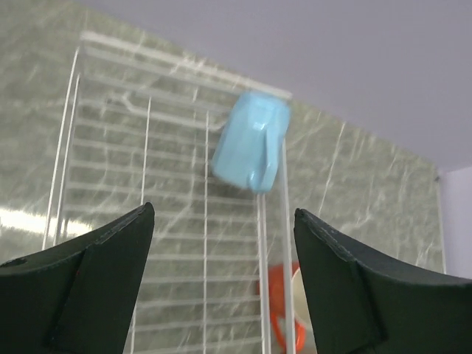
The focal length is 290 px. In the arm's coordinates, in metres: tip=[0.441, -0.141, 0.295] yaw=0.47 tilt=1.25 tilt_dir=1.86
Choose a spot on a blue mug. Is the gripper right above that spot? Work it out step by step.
Blue mug: at (253, 140)
Where the gripper would land: (133, 248)
Error right in the image: about 0.100 m
Error up in the image: about 0.121 m
Image right, in the arm's axes = (cos(yaw), sin(yaw)) = (cos(0.47), sin(0.47)) = (0.892, 0.453)
Image up, in the arm's axes = (-sin(yaw), cos(yaw)) = (-0.453, 0.892)
Move = error right * image right + error up * image up = 0.100 * (0.892, 0.453) + 0.121 * (-0.453, 0.892) = (0.034, 0.153) m
Target = tip + move = (0.441, -0.141) + (0.034, 0.153) = (0.475, 0.012) m
Length of the move = sqrt(0.034^2 + 0.153^2) = 0.157 m
Lined up (within 0.02 m)? 0.157 >= 0.02, so no
